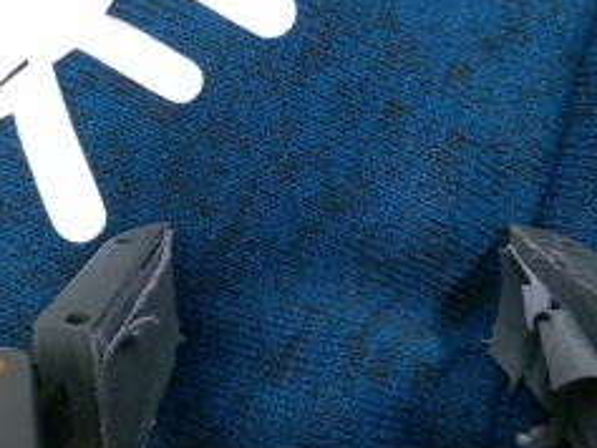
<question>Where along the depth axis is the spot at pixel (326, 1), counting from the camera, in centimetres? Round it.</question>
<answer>11 centimetres</answer>
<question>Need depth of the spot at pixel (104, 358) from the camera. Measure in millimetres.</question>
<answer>65 millimetres</answer>
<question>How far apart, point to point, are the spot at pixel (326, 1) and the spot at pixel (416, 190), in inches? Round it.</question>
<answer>2 inches</answer>
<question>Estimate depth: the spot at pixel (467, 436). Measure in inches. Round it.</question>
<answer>3 inches</answer>
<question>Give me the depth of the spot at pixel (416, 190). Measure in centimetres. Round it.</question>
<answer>10 centimetres</answer>
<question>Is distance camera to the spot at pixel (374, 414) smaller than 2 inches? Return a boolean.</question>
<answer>false</answer>
